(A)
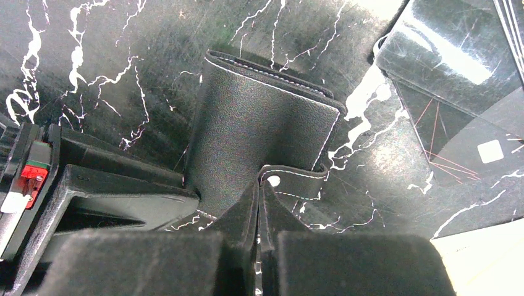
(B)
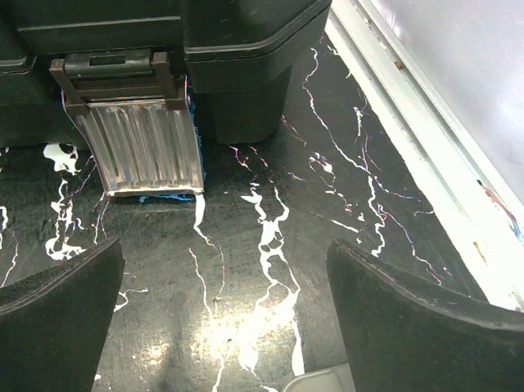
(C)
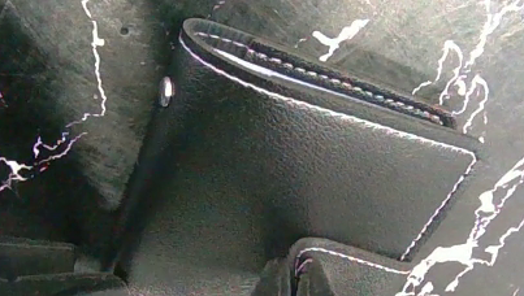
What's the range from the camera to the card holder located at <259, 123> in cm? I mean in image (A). Approximately 14cm.
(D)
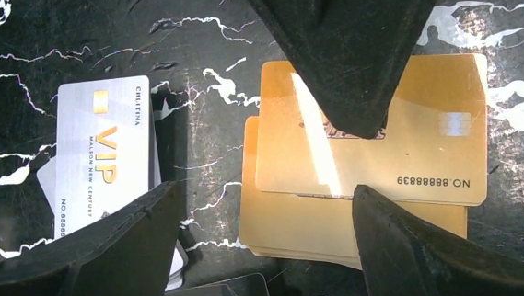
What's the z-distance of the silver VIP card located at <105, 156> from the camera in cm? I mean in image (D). 19cm, roughly.
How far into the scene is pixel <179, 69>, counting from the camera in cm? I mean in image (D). Roughly 20cm.
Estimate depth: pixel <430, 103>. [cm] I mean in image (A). Looks like 13cm.
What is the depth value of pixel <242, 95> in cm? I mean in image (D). It's about 19cm away.
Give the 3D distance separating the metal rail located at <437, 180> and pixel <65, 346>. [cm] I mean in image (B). 25cm or so.
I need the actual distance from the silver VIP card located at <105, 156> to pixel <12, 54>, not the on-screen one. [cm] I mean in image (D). About 11cm apart.
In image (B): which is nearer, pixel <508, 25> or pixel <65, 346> Pixel <65, 346>, it seems.
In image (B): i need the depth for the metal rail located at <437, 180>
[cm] It's 26cm away.
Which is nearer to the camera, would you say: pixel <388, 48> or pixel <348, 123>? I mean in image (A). Pixel <388, 48> is closest.
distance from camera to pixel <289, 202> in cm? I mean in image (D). It's roughly 16cm from the lens.
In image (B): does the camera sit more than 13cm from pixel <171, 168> Yes.
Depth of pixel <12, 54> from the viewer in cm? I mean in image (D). Pixel <12, 54> sits about 24cm away.
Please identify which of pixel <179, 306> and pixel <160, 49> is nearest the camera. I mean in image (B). Pixel <160, 49> is closer to the camera.
